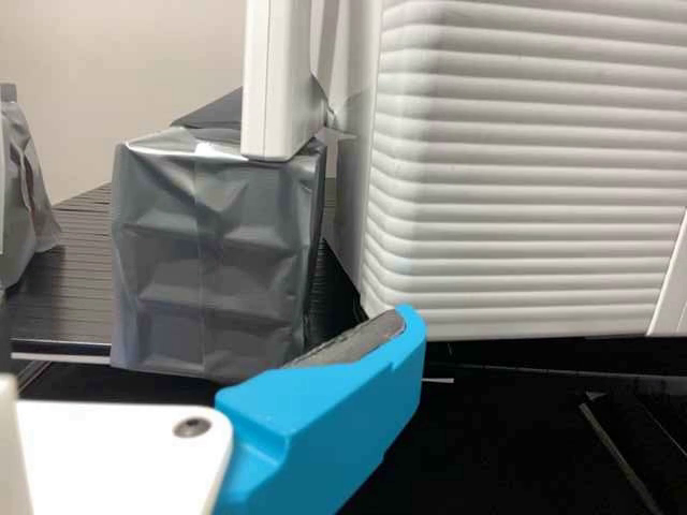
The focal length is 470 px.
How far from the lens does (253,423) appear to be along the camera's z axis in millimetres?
67

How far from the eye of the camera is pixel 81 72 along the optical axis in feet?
2.384

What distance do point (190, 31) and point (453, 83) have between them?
0.647 metres

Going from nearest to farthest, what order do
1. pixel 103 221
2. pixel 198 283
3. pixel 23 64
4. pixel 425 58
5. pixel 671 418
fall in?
pixel 425 58 < pixel 198 283 < pixel 671 418 < pixel 103 221 < pixel 23 64

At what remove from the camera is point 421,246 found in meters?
0.185

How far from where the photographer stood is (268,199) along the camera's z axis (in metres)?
0.197

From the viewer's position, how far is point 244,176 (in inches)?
7.64

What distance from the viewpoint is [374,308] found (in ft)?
0.681

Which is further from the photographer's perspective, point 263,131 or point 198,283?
point 198,283

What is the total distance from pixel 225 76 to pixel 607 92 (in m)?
0.642

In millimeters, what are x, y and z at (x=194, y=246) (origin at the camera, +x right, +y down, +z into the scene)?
(-65, -5, 207)

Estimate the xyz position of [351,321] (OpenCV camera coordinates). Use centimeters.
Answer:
(0.5, 3.9, 28.5)

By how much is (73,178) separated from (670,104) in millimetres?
838

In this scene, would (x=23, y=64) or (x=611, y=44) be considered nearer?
(x=611, y=44)

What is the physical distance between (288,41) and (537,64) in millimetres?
91

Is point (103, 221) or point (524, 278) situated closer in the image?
point (524, 278)

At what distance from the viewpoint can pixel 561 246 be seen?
0.622ft

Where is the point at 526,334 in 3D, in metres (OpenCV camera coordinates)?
(0.079, 0.033, 0.203)

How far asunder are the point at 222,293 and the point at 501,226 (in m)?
0.125

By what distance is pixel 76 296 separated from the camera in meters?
0.318

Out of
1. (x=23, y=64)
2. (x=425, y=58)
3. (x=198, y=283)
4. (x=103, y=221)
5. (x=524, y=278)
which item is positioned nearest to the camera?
(x=425, y=58)

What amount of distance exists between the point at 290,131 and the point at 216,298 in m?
0.085

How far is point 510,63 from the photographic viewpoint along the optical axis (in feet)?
0.542
